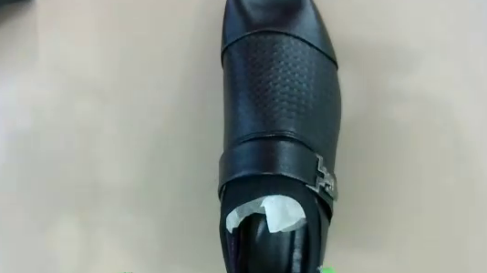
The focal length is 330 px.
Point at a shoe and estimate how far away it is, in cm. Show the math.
Pixel: (278, 58)
Endpoints: (223, 150), (334, 153)
Size in the image = sqrt((334 - 223)^2 + (153 - 150)^2) = 111 px
True size ≈ 7.4 cm
Distance = focal length * true size / size in the image = 330 * 7.4 / 111 = 22.0 cm
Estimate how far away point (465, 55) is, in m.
0.205
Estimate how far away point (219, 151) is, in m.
0.284
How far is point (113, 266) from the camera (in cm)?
35.4
